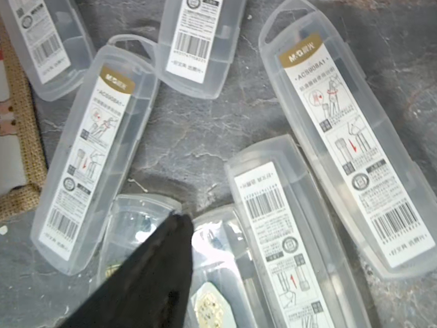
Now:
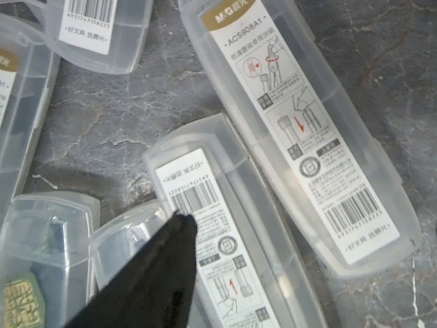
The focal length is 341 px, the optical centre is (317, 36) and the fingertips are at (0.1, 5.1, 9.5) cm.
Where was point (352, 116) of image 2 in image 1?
[395, 142]
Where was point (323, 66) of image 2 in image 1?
[372, 99]
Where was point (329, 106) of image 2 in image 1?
[376, 132]
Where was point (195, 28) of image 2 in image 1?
[272, 65]
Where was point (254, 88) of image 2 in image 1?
[317, 114]
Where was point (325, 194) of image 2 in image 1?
[373, 205]
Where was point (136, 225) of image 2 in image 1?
[212, 225]
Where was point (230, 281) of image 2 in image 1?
[291, 276]
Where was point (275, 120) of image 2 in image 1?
[333, 141]
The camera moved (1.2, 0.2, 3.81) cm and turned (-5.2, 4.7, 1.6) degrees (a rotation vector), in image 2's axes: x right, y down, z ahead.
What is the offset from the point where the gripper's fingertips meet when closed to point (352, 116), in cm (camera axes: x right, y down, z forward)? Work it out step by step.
In image 1: (395, 142)
Lens distortion: small
Without the rotation = (395, 142) rotated by (5.2, -4.7, -1.6) degrees = (367, 106)
Parallax in x = 367 - 352 = 15 px
Pixels from centre = 367 - 317 = 50 px
Depth = (focal length * move right - pixels from centre * move ahead) / parallax = (341 * 1.2 - 50 * 3.81) / 15 = (409.2 - 190.5) / 15 = 218.7 / 15 = 14.6 cm
Right of the camera ≈ 1.5 cm
Down from the camera ≈ 3.2 cm
Offset = (right, down, depth) - fingertips = (1.5, 3.2, 14.6) - (0.1, 5.1, 9.5) = (1.4, -1.9, 5.1) cm
Would the fingertips close on that exact spot? no
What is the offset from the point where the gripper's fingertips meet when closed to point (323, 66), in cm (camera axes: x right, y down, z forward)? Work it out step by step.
In image 1: (372, 99)
Lens distortion: small
Without the rotation = (372, 99) rotated by (5.2, -4.7, -1.6) degrees = (344, 66)
Parallax in x = 344 - 323 = 21 px
Pixels from centre = 344 - 317 = 27 px
Depth = (focal length * move right - pixels from centre * move ahead) / parallax = (341 * 1.2 - 27 * 3.81) / 21 = (409.2 - 102.87) / 21 = 306.33 / 21 = 14.6 cm
Right of the camera = (x - centre x) * depth / focal length = (323 - 317) * 14.6 / 341 = 0.3 cm
Down from the camera = (y - centre y) * depth / focal length = (66 - 36) * 14.6 / 341 = 1.3 cm
Offset = (right, down, depth) - fingertips = (0.3, 1.3, 14.6) - (0.1, 5.1, 9.5) = (0.2, -3.8, 5.1) cm
Would the fingertips close on that exact spot? no
